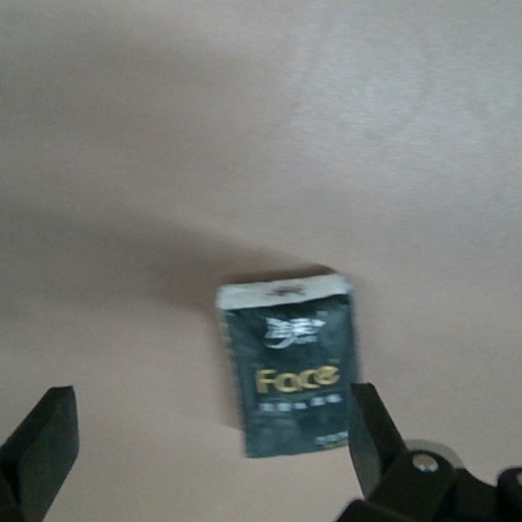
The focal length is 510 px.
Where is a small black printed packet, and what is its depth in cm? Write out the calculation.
Pixel: (290, 363)
Edges: (282, 279), (302, 453)
Size in pixels = sqrt((302 - 282)^2 + (453 - 279)^2) = 175 px
Real size: about 7.1 cm
Distance from the camera = focal length * real size / size in pixels = 510 * 7.1 / 175 = 20.7 cm
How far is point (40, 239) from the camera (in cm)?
20.8
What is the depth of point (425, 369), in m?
0.232
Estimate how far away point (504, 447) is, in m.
0.245
